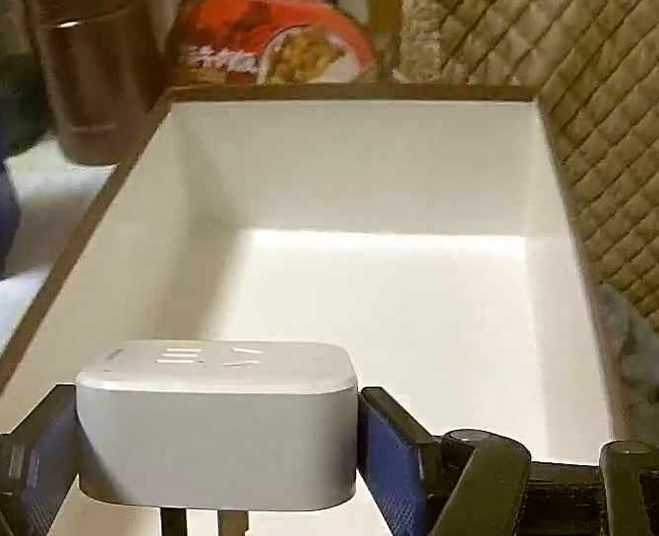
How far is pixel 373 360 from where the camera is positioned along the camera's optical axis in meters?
0.433

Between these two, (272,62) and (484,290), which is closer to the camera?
(484,290)

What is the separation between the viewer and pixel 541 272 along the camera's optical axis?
1.455 feet

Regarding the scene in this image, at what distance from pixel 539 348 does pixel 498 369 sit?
0.099 feet

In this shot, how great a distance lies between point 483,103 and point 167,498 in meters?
0.380

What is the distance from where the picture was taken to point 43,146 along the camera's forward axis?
65.8 centimetres

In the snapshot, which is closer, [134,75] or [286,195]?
[286,195]

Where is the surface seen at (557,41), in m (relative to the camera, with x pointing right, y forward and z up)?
(0.210, 0.623, 0.199)

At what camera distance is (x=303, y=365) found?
13.1cm

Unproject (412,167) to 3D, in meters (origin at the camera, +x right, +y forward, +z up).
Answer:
(0.056, 0.487, 0.066)

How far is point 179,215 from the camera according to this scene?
19.12 inches

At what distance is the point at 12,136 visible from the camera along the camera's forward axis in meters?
0.642

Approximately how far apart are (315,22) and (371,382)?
295 millimetres

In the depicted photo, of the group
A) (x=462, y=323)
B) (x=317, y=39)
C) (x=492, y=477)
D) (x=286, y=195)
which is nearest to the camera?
(x=492, y=477)

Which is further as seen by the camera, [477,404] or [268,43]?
[268,43]

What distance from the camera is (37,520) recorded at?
0.316 ft

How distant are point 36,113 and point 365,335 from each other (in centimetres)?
40.3

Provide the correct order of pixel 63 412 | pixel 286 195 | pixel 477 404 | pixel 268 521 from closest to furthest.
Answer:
pixel 63 412 < pixel 268 521 < pixel 477 404 < pixel 286 195

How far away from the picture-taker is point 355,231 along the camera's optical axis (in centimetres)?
52.6

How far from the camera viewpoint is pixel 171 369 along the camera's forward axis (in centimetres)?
12.6

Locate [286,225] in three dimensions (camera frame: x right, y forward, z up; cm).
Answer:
(-3.1, 53.2, 3.0)

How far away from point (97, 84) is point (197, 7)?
109 mm

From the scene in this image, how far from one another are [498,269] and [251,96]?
0.200 metres
